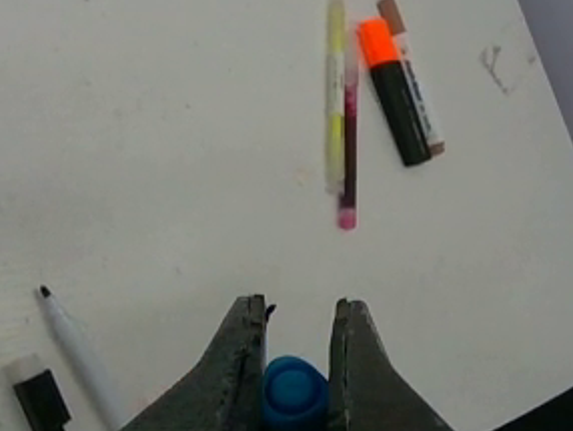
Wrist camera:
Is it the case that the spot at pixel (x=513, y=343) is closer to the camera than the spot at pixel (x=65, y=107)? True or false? false
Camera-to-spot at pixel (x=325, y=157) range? 485 millimeters
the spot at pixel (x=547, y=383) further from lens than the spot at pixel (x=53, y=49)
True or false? true
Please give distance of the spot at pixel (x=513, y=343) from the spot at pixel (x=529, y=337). 23 millimeters
